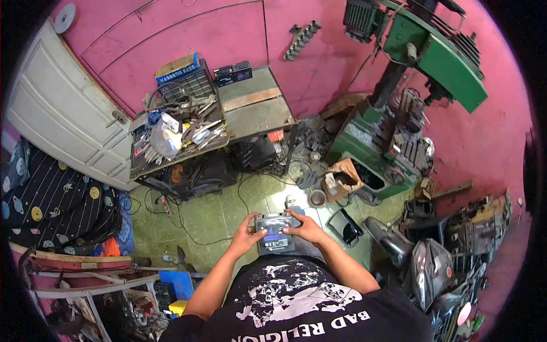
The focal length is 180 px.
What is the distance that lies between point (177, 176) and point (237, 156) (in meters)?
0.59

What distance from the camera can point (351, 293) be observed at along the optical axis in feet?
0.83

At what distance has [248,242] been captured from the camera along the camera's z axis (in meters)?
0.47

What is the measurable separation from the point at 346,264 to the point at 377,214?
135.2cm

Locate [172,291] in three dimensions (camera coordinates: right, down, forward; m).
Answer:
(-0.605, 0.752, 0.793)

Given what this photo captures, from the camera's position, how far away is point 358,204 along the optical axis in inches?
56.60

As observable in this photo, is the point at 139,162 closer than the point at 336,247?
No

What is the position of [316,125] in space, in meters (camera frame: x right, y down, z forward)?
(0.454, -0.439, 1.592)

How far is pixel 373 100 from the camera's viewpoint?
0.85 m

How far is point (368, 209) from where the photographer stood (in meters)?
1.41

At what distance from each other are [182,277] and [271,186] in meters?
1.05

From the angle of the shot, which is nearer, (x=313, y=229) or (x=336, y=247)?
(x=336, y=247)

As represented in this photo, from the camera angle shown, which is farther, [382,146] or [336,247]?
[382,146]

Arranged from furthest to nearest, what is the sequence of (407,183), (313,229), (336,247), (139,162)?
1. (407,183)
2. (139,162)
3. (313,229)
4. (336,247)

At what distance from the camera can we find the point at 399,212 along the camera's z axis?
136.7cm

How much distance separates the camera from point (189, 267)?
134.7 cm

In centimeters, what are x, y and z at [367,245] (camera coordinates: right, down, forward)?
(87.0, 65.1, 127.4)

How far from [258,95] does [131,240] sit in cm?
197.1

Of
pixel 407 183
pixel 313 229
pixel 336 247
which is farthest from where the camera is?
pixel 407 183

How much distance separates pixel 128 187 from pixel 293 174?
5.798 ft

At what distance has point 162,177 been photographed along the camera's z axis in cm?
131.7

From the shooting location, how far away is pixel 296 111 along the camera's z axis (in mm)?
1527

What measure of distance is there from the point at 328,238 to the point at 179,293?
986 millimetres
